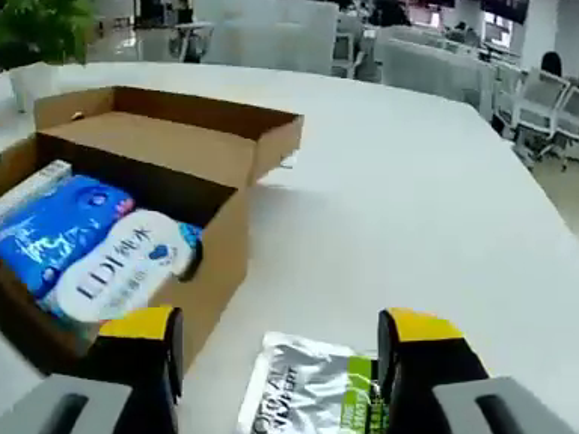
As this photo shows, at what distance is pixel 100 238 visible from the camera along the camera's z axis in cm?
22.1

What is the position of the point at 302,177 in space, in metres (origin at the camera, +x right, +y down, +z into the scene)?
(0.017, -0.053, 0.421)

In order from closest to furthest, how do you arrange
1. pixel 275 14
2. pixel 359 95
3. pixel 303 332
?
pixel 303 332
pixel 359 95
pixel 275 14

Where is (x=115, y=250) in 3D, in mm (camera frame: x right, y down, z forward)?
(-123, 28, 203)

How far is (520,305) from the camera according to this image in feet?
0.855

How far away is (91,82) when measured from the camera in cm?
80.5

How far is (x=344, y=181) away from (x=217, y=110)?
0.191 meters

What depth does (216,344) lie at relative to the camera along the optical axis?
0.746ft

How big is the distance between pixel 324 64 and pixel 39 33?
34.02 inches

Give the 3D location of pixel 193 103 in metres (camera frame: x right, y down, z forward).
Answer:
(-0.125, -0.148, 0.383)

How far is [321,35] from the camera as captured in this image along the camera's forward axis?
934 mm

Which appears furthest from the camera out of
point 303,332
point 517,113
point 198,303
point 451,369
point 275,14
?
point 517,113

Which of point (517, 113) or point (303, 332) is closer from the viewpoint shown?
point (303, 332)

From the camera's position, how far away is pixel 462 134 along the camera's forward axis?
607mm

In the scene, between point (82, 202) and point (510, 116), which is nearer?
point (82, 202)

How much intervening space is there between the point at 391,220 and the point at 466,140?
0.371 meters

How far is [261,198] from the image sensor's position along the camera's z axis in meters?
0.379

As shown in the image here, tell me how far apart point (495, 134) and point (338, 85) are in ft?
1.479

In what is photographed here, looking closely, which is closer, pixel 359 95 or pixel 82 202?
pixel 82 202

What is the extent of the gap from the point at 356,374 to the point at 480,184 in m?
0.376

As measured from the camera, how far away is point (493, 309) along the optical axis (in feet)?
0.850

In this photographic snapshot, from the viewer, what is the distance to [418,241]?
332 mm

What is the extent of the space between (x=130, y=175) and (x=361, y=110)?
1.783 ft
